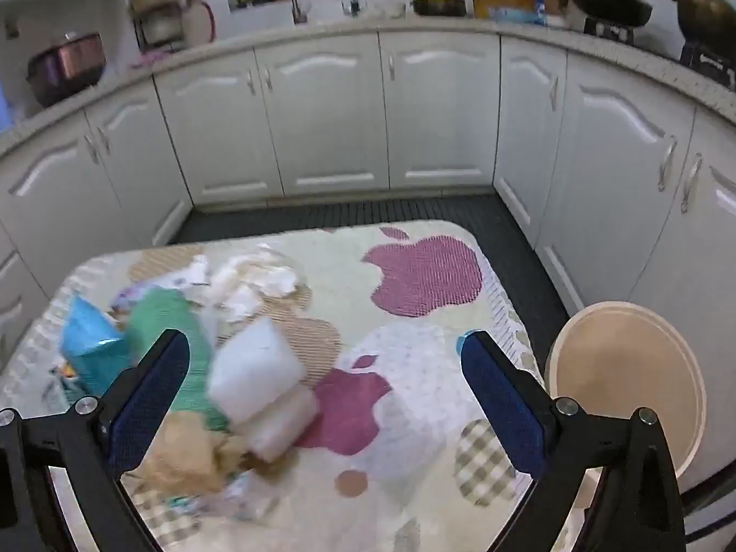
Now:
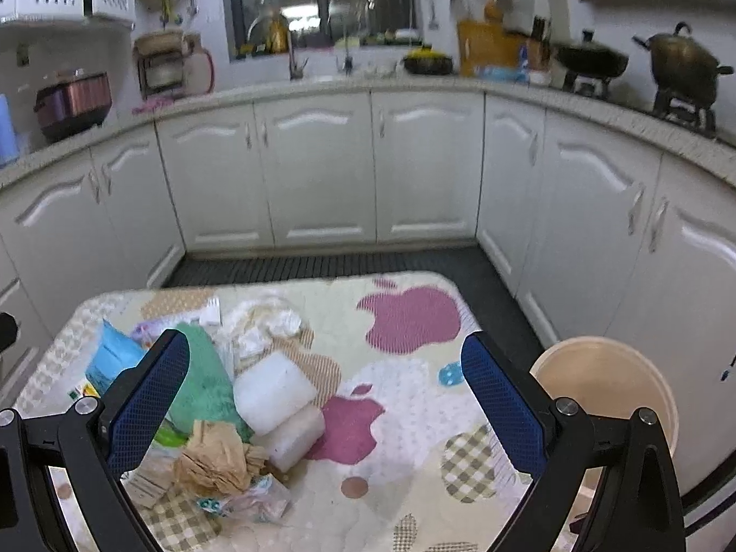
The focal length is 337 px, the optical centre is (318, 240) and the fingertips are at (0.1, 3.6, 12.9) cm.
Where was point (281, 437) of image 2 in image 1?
[263, 425]
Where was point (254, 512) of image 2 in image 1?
[234, 510]
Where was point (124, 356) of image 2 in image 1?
[90, 328]
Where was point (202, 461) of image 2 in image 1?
[166, 459]
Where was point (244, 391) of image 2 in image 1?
[220, 371]
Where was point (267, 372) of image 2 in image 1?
[247, 348]
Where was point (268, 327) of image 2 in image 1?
[259, 286]
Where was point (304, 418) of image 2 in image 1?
[291, 401]
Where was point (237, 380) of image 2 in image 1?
[218, 353]
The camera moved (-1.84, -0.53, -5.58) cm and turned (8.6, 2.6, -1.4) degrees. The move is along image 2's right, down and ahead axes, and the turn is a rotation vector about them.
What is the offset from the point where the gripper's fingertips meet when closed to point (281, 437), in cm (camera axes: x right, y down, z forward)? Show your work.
In image 1: (263, 425)
Lens distortion: too large to triangulate
Depth by eye ≈ 22.8 cm
Right of the camera ≈ -2.9 cm
Down from the camera ≈ 15.3 cm
From the fingertips = (right, down, depth) - fingertips = (-2.9, 15.3, 22.8) - (0.1, 3.6, 12.9) = (-3.0, 11.7, 9.9) cm
Between the fingers? no
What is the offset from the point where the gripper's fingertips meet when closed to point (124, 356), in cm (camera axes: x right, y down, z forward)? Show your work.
In image 1: (90, 328)
Lens distortion: too large to triangulate
Depth by eye ≈ 24.5 cm
Right of the camera ≈ -17.0 cm
Down from the camera ≈ 10.1 cm
From the fingertips = (right, down, depth) - fingertips = (-17.0, 10.1, 24.5) - (0.1, 3.6, 12.9) = (-17.1, 6.5, 11.6) cm
Between the fingers? no
